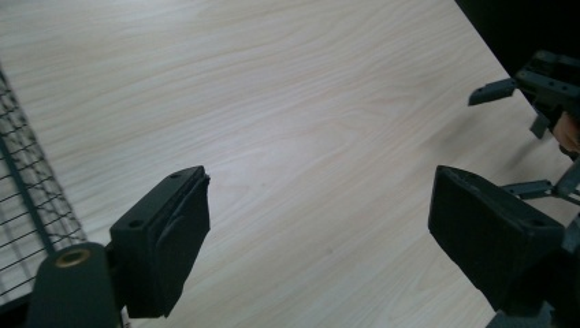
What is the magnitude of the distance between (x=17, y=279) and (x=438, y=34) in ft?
1.70

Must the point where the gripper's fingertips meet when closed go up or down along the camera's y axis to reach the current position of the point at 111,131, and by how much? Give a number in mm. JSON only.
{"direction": "up", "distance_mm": 33}

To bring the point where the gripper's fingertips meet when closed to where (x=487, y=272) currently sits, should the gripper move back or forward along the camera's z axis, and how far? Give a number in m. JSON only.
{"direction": "back", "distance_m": 0.040}

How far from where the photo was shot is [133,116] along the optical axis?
25.1 cm

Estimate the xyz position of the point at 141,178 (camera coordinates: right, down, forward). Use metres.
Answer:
(-0.119, 0.012, 0.238)

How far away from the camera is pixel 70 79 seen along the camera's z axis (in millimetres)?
243

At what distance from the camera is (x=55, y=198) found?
21.5cm

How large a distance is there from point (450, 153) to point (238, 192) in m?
0.26

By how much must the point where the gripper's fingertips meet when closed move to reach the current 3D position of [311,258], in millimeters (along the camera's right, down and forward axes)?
(9, 78, 148)

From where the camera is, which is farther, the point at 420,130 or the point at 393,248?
the point at 420,130

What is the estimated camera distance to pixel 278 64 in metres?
0.32

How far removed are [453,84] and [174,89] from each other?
0.35m

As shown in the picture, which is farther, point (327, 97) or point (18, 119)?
point (327, 97)

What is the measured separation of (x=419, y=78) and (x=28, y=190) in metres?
0.41

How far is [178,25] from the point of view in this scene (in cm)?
29.1

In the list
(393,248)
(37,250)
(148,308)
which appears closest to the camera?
(148,308)

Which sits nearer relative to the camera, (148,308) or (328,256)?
(148,308)

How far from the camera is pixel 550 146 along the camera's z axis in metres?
0.41

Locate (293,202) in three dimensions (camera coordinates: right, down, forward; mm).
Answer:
(4, 36, 272)

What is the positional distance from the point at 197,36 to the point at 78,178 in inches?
6.71

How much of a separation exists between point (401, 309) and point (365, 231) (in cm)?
7.6

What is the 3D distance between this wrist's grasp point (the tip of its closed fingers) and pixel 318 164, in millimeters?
180

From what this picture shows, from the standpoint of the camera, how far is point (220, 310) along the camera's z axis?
226 millimetres

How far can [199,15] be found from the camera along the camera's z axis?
0.30 meters

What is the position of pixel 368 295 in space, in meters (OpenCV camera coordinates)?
(0.072, 0.120, 0.266)

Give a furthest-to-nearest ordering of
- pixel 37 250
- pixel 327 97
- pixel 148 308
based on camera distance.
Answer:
pixel 327 97 → pixel 37 250 → pixel 148 308

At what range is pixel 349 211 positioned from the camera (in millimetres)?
286
